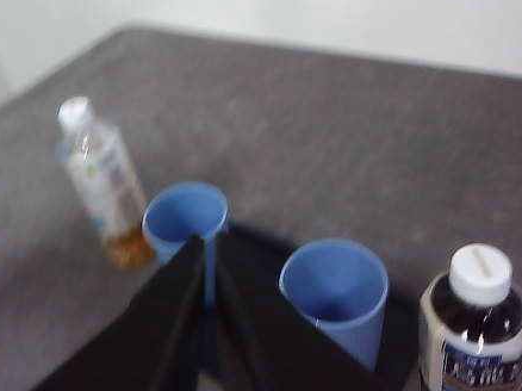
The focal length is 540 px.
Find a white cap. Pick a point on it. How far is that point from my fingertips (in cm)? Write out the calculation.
Where the fingertips would meet: pixel (211, 251), depth ≈ 12.3 cm
White cap: pixel (479, 267), depth ≈ 31.1 cm
Forward = object depth - fingertip depth = 31.1 - 12.3 = 18.8 cm
Right of the fingertips ≈ 15.5 cm
Down from the fingertips ≈ 5.4 cm
Distance = sqrt(forward^2 + right^2 + down^2) = sqrt(18.8^2 + 15.5^2 + 5.4^2) = 25.0 cm
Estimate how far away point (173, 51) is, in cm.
101.9
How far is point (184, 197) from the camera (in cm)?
54.6
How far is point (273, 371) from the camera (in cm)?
7.1
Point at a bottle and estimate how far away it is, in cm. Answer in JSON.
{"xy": [477, 320], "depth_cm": 31.5}
